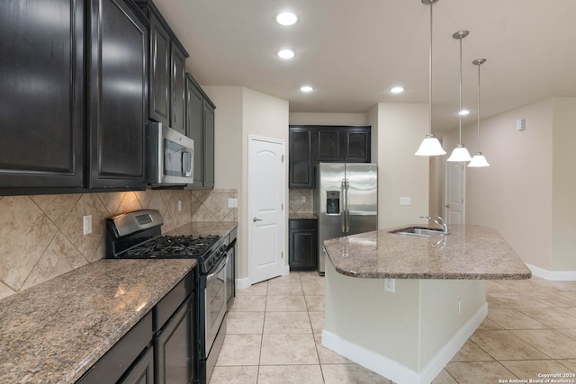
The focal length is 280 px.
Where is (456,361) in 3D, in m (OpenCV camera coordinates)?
(1.31, 1.32, 2.20)

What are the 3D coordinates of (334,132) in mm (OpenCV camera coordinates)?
(785, -1006, 4797)

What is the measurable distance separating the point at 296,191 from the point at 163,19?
3.35 metres

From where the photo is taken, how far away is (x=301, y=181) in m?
4.74

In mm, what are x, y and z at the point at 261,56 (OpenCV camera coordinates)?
(-268, -1374, 2863)

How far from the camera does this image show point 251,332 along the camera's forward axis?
2.66 m

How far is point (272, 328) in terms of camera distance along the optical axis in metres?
2.71

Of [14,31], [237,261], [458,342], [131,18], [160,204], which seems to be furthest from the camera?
[237,261]

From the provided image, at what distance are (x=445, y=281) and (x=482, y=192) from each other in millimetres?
4287

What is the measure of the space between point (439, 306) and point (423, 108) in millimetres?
3416

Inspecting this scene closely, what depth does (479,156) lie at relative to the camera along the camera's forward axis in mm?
3066

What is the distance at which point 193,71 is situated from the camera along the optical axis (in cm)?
327

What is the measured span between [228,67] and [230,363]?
2892 mm

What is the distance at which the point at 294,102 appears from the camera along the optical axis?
445 centimetres

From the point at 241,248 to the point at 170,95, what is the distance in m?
2.17

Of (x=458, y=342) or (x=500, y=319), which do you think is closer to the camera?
(x=458, y=342)

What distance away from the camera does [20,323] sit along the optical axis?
100cm

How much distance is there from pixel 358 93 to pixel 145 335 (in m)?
3.85

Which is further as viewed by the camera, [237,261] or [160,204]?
[237,261]

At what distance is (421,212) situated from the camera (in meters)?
4.52

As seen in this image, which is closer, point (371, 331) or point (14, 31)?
point (14, 31)

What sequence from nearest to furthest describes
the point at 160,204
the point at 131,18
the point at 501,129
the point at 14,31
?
the point at 14,31, the point at 131,18, the point at 160,204, the point at 501,129

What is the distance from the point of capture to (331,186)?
4.32m
